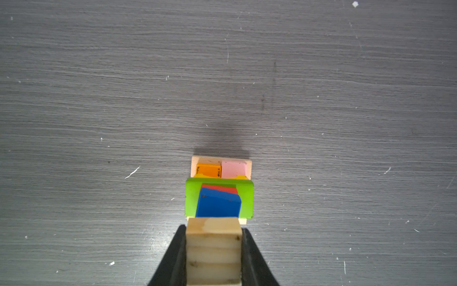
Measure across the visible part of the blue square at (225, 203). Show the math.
True span ~ 3.0 cm
Opposite edges: (198, 200), (241, 205)
Span in the image = sqrt((241 - 198)**2 + (205 - 200)**2) = 43 px
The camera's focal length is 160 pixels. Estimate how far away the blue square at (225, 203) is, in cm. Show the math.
Distance from the camera = focal length * true span / span in the image = 160 * 3.0 / 43 = 11.2 cm
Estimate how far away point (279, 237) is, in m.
0.217
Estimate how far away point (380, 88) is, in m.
0.214
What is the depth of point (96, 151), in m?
0.208
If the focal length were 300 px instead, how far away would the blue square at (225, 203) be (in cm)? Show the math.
Distance from the camera = focal length * true span / span in the image = 300 * 3.0 / 43 = 20.9 cm
